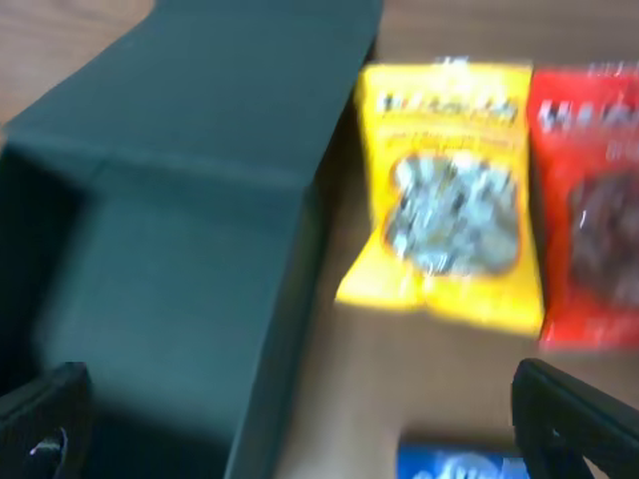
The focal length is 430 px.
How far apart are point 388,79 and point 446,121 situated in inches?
2.02

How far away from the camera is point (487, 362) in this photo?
0.253 metres

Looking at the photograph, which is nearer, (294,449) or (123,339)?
(294,449)

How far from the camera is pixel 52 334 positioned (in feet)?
0.953

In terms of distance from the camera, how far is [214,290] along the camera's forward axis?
0.934ft

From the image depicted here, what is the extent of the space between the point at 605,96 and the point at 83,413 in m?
0.312

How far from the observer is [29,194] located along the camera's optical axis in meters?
0.273

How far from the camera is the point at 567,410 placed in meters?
0.077

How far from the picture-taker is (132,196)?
29.7cm

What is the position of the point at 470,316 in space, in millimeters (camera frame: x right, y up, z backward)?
(84, -42, -245)

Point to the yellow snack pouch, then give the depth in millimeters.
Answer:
(447, 200), 255 millimeters

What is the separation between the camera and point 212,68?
11.63 inches

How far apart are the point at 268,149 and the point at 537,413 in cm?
18.0

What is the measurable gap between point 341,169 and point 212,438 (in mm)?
192

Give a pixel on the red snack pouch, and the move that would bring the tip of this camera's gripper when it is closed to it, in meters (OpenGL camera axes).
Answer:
[638, 212], offset (0.176, 0.049, -0.144)

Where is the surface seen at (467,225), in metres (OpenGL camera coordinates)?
(0.084, 0.008, -0.251)

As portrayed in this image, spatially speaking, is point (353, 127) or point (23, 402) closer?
point (23, 402)

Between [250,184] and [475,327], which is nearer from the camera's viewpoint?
[250,184]

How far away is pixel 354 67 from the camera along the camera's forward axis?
29.3cm
